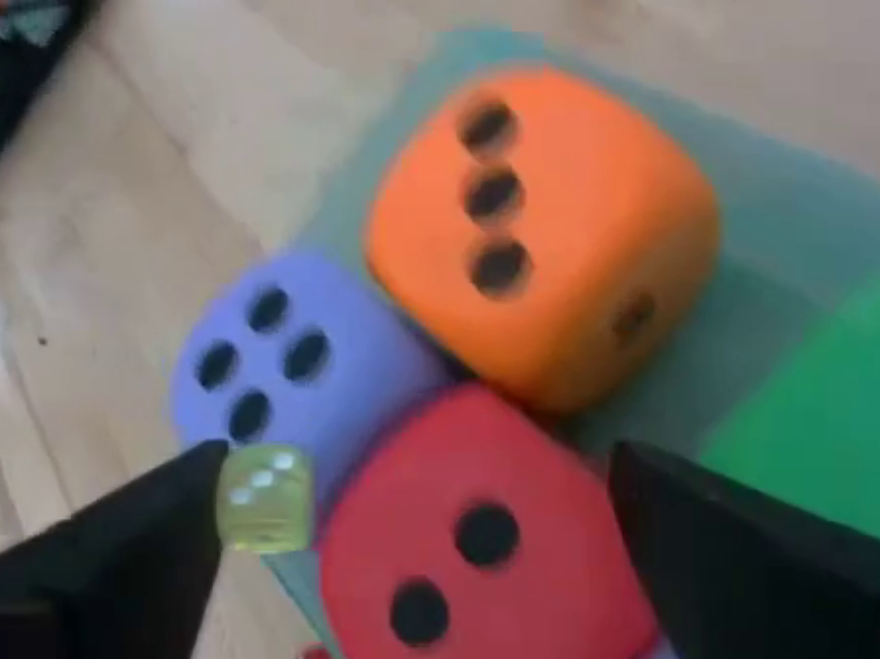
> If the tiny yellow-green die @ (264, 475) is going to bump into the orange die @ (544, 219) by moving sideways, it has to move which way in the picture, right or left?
right
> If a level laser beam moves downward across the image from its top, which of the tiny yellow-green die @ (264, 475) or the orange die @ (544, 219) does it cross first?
the orange die
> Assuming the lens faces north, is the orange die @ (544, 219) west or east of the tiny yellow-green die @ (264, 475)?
east
